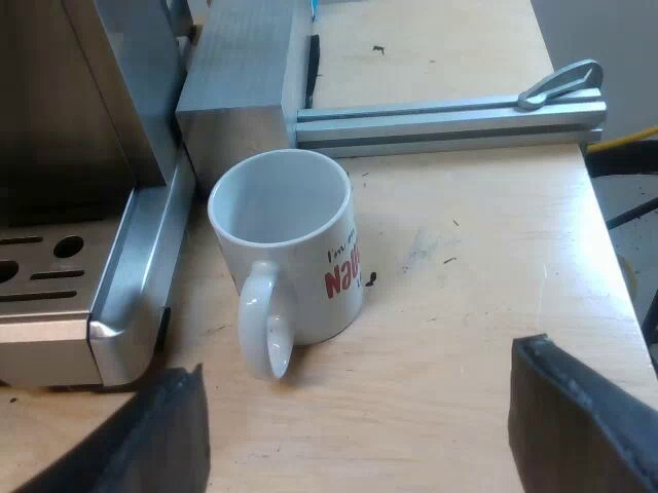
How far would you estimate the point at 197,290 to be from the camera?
438mm

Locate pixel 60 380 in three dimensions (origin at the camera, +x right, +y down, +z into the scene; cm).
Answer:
(-16.5, 7.3, 37.5)

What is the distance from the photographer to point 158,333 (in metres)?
0.41

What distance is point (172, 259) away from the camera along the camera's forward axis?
16.60 inches

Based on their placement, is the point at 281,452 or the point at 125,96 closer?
the point at 281,452

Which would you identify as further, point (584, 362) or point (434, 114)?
point (434, 114)

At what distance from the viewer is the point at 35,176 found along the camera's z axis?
429 millimetres

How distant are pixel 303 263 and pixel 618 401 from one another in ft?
0.85

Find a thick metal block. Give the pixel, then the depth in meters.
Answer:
(232,73), 0.471 meters

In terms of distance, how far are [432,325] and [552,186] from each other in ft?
0.51

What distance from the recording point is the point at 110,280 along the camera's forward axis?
0.37 metres

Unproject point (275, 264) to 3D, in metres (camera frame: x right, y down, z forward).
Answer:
(-0.034, 0.004, 0.335)

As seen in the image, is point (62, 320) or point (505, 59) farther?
point (505, 59)

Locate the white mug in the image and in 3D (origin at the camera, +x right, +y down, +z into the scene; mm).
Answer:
(289, 258), at (-26, 0, 333)

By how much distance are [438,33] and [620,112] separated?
0.93 meters

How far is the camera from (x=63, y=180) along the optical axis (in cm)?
43.1

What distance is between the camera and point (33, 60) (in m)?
0.37

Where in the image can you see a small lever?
(560, 83)

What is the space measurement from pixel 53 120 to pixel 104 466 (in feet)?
1.22

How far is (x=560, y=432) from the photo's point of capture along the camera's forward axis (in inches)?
3.67
